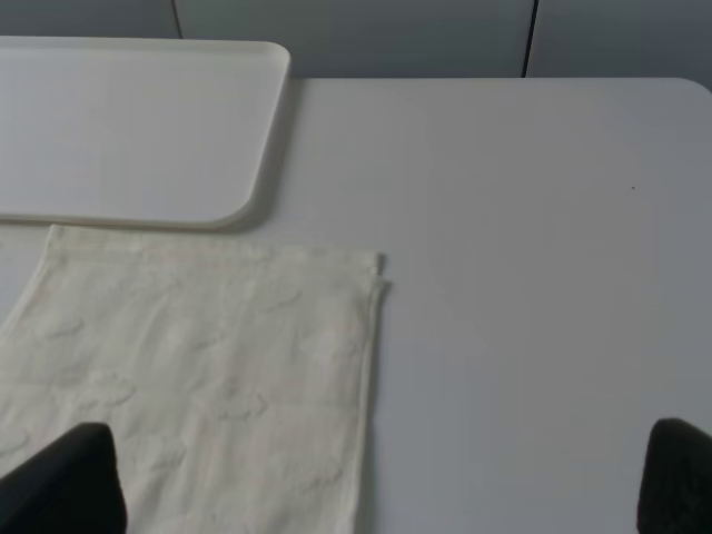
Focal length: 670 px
From the camera's viewpoint, the closer of the cream towel at (201, 379) and the tray at (135, 124) is the cream towel.
The distance from the tray at (135, 124) to the cream towel at (201, 379) is 11 inches.
From the look of it, the spot at pixel (177, 178) is 22 inches from the camera.
The spot at pixel (59, 265) lies at roughly 20 inches from the camera.
For the spot at pixel (119, 45) versus the spot at pixel (228, 178), closer to the camera is the spot at pixel (228, 178).
Straight-line distance, the spot at pixel (59, 265) to the spot at pixel (119, 45): 12 inches.
As the crow flies, the spot at pixel (584, 211) to the spot at pixel (177, 178) is 13 inches.
The picture puts the spot at pixel (326, 46) at a depth of 28 inches.
